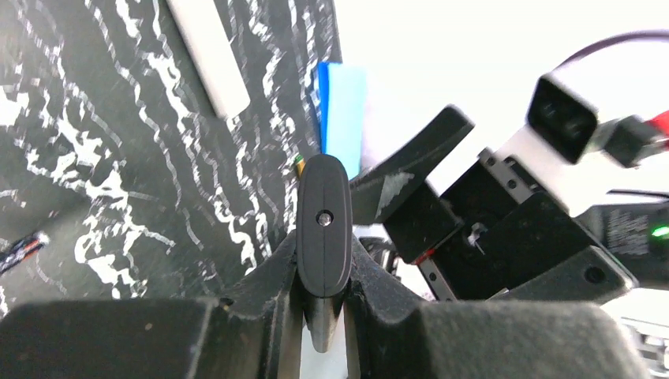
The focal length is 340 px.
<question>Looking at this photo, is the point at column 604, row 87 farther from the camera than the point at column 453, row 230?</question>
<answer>No</answer>
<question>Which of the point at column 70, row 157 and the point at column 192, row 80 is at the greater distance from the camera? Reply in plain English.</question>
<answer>Looks like the point at column 192, row 80.</answer>
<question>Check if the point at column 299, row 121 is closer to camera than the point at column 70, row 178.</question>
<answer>No</answer>
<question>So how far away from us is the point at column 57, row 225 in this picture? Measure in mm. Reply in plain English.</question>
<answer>I'd say 248 millimeters.</answer>
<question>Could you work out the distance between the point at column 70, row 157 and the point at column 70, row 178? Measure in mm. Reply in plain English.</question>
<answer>About 16 millimeters, straight-line.</answer>
